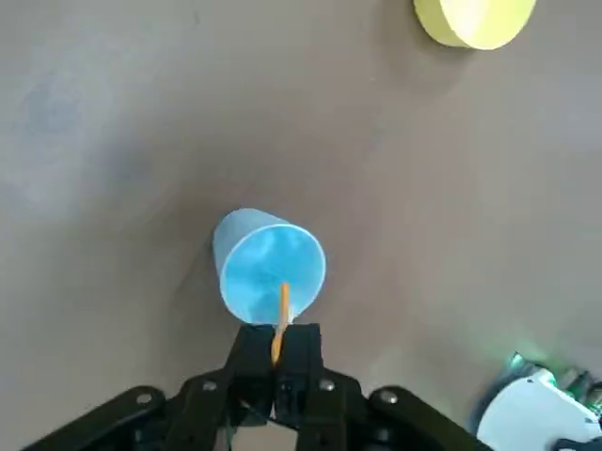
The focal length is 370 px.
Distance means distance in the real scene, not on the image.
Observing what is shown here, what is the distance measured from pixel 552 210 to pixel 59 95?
0.56 meters

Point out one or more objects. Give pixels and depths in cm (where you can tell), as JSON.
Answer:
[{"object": "gray cup brush", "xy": [285, 299]}, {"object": "blue IKEA cup", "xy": [269, 265], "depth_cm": 31.7}]

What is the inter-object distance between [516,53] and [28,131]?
1.517ft

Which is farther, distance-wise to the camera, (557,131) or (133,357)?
(557,131)

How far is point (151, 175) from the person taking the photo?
28.2 centimetres

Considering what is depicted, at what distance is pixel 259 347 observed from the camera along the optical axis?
0.12 metres

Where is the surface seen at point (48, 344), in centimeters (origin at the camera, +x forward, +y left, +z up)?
(28.3, 20.0, -9.0)

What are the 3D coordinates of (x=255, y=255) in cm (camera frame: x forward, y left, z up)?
(32.2, 4.3, -2.3)

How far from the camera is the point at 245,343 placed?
0.13 m

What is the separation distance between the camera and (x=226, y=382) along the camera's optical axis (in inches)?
4.04

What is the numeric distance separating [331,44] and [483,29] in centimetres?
16.1

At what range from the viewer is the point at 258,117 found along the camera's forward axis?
0.30 meters

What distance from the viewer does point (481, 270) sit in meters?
0.46

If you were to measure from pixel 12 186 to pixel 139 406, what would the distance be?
23.5cm

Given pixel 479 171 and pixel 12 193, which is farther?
pixel 479 171

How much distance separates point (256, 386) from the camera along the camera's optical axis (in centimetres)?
11.1

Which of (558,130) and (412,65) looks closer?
(412,65)

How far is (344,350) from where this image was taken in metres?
0.40
